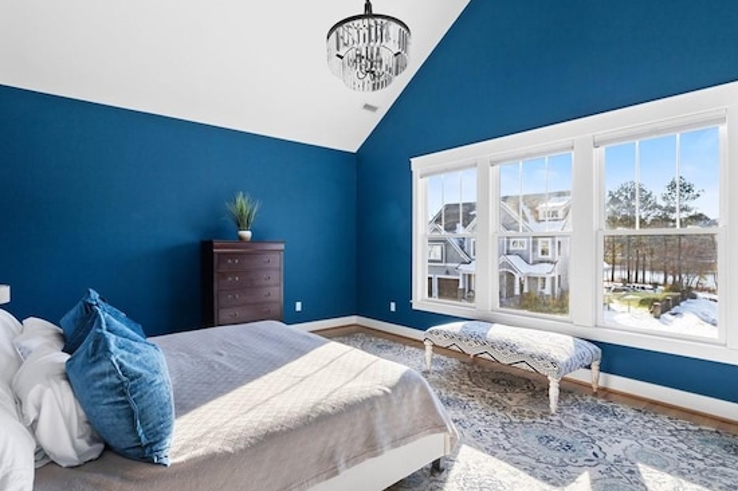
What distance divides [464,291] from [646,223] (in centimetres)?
182

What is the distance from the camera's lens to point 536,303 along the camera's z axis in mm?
3795

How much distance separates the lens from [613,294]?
10.9ft

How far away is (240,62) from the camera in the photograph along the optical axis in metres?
3.79

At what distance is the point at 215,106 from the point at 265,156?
831mm

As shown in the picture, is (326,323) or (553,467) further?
(326,323)

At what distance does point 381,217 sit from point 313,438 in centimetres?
393

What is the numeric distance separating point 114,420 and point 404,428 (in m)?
1.18

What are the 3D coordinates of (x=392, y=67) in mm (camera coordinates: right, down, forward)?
(135, -1050, 2257)

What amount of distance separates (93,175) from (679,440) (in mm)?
5046

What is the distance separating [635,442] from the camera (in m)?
2.38

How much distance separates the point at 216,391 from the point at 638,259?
10.7 feet

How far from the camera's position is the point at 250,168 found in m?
4.64

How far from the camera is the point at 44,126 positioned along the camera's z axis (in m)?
3.37

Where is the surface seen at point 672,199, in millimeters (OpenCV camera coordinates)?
(2301, -355, 3019)

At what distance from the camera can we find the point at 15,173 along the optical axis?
10.6 ft

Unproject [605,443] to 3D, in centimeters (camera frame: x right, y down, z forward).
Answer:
(139, 117, 236)

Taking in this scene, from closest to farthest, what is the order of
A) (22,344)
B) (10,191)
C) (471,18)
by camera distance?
(22,344), (10,191), (471,18)

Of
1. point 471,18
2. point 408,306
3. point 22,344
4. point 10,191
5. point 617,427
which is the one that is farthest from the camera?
point 408,306

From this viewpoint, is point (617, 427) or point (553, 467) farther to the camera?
point (617, 427)

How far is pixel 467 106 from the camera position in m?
4.16

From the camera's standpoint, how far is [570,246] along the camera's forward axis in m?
3.49

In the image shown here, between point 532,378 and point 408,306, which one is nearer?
point 532,378
